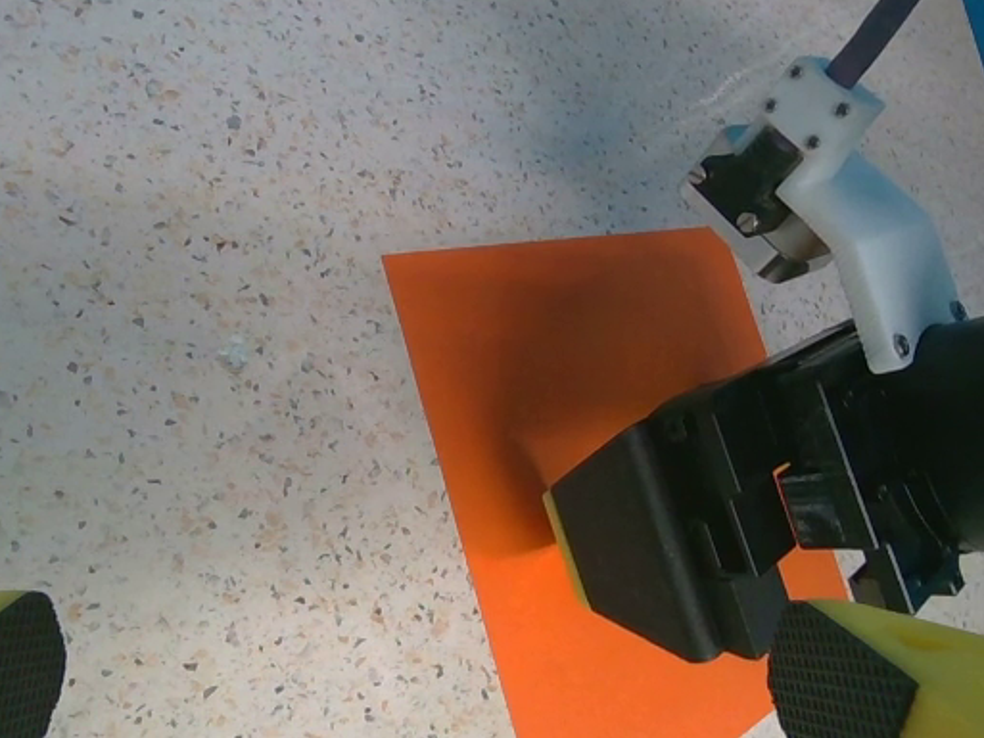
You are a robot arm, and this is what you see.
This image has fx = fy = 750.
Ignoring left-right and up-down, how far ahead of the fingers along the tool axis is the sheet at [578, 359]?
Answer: 17.3 centimeters.
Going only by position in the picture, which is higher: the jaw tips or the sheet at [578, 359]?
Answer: The sheet at [578, 359].
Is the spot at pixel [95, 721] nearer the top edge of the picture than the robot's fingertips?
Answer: No.
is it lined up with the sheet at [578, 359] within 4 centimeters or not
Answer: No.
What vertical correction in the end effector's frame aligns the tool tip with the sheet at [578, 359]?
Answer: Down: 5.0 centimeters.
